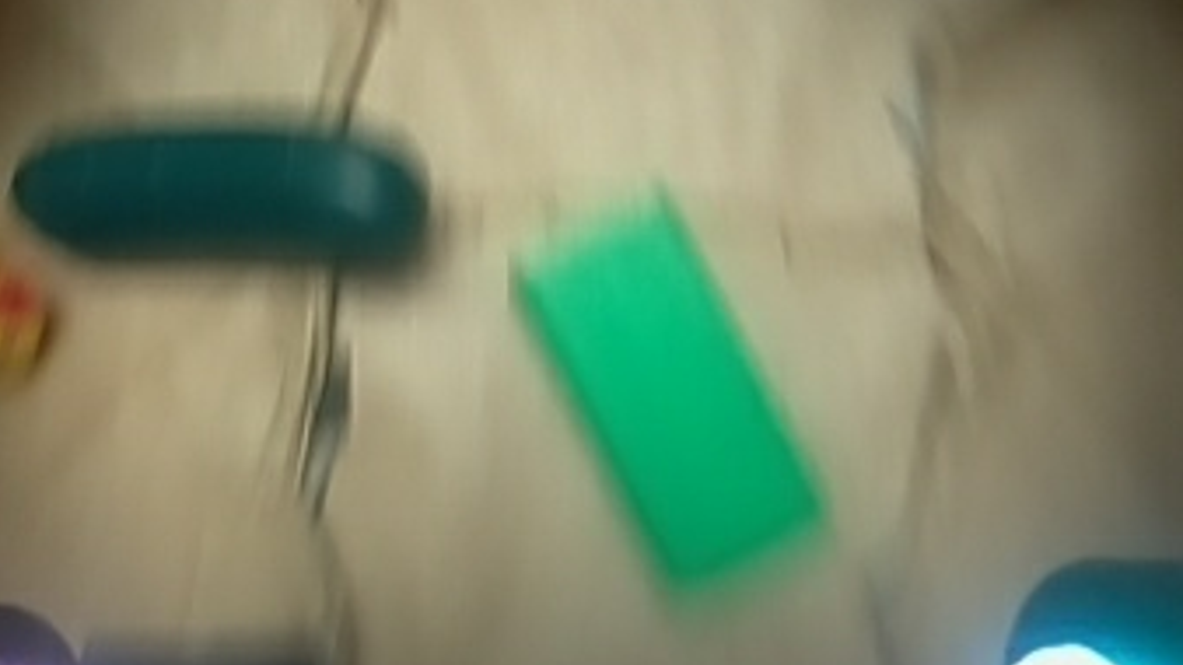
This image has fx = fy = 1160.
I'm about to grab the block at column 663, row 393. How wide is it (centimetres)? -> 3.2 cm
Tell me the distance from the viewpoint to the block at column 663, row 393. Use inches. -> 7.8 in
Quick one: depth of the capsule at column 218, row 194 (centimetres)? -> 19.3 cm
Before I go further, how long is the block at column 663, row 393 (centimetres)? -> 6.4 cm
